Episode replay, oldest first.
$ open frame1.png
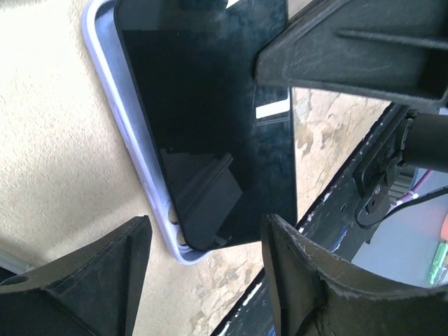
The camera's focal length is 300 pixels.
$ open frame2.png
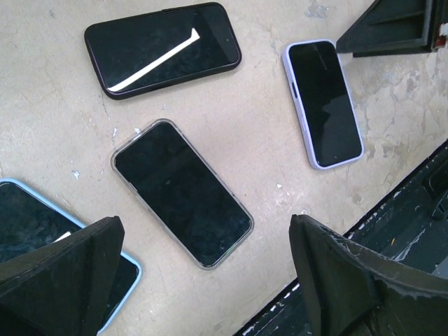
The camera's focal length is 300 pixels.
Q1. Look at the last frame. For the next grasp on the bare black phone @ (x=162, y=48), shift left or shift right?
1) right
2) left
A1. 2

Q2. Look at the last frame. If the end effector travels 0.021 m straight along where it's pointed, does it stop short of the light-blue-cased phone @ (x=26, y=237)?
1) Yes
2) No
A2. 1

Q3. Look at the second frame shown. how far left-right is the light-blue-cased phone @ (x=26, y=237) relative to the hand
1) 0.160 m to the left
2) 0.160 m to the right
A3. 1

